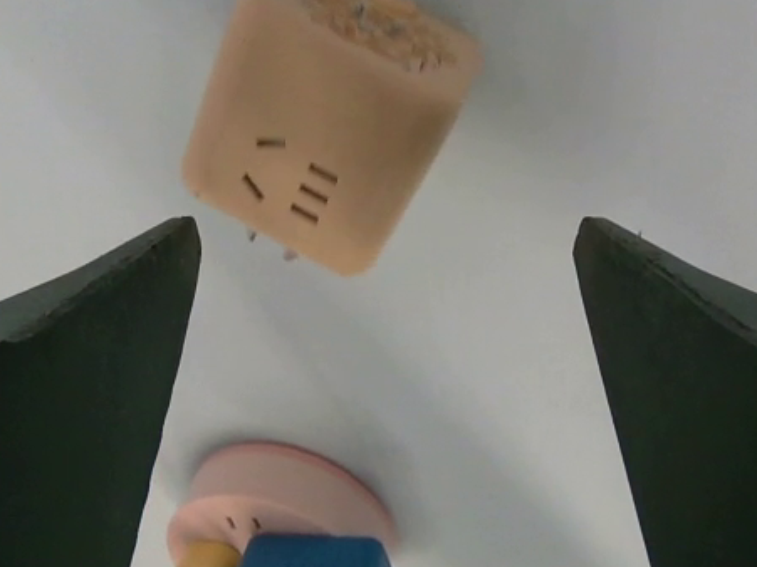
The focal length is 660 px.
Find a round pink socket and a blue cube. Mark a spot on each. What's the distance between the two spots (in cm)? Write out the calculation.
Round pink socket: pixel (252, 488), depth: about 26.5 cm
Blue cube: pixel (279, 559), depth: about 24.8 cm
Difference in the image plane: about 2.3 cm
Depth difference = 26.5 - 24.8 = 1.7 cm
Straight-line distance = sqrt(difference in the image plane^2 + depth difference^2) = sqrt(2.3^2 + 1.7^2) = 2.9 cm
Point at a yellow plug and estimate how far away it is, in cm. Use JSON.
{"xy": [212, 561], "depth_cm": 27.6}
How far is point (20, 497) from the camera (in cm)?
7.8
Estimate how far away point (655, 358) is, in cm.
10.5
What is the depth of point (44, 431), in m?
0.083
